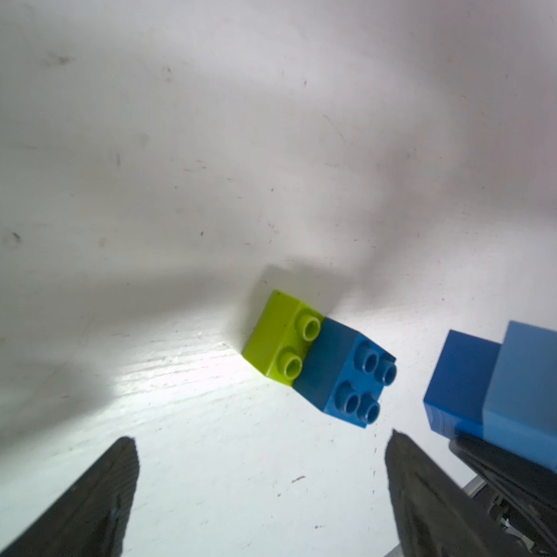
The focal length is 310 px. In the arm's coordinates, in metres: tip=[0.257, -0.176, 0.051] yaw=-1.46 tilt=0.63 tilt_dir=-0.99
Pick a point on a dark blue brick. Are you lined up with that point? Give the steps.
Dark blue brick: at (348, 372)
Spot straight below the gripper: (209, 386)
Error right in the picture ≈ 0.044 m
Error up in the picture ≈ 0.008 m
Picture right, in the arm's axes = (cos(yaw), sin(yaw)) = (cos(-1.46), sin(-1.46)) = (0.111, -0.994)
Picture up, in the arm's axes = (-sin(yaw), cos(yaw)) = (0.994, 0.111)
Move = error right · picture right + error up · picture up = 0.044 · (0.111, -0.994) + 0.008 · (0.994, 0.111) = (0.013, -0.043) m
New position = tip + move = (0.257, -0.176) + (0.013, -0.043) = (0.270, -0.219) m
Length of the move = √(0.013² + (-0.043)²) = 0.045 m
Lined up (within 0.02 m)? 0.045 ≥ 0.02, so no
